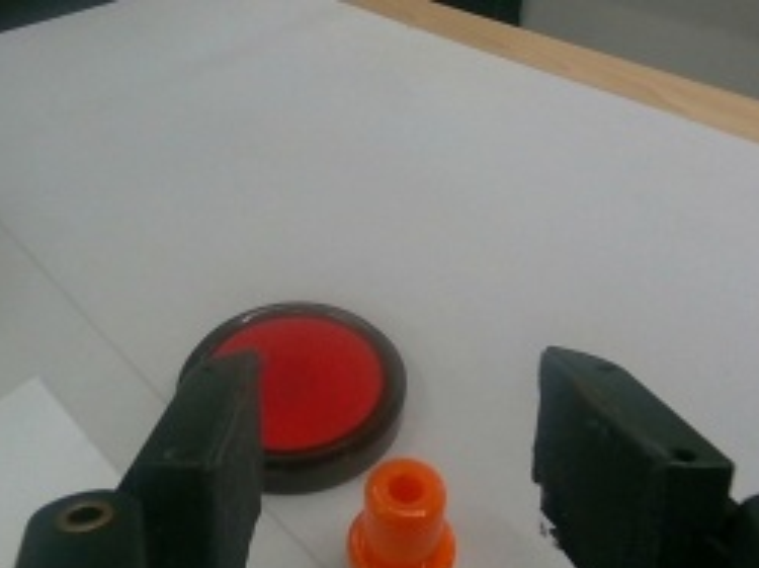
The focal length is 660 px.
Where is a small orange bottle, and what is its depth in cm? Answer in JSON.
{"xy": [399, 536], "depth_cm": 14.3}
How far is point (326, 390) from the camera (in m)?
0.198
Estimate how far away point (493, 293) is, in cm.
24.6
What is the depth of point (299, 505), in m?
0.184
